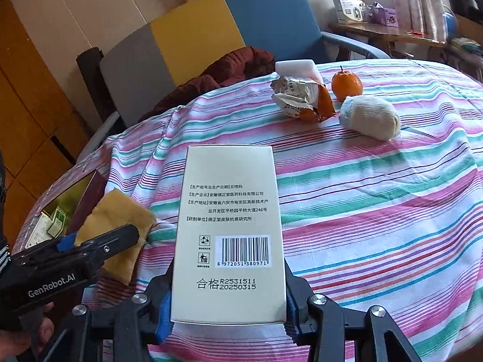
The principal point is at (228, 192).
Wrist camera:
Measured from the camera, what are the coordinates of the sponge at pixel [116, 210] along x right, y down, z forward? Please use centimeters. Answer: (-10.0, 0.7, 16.9)
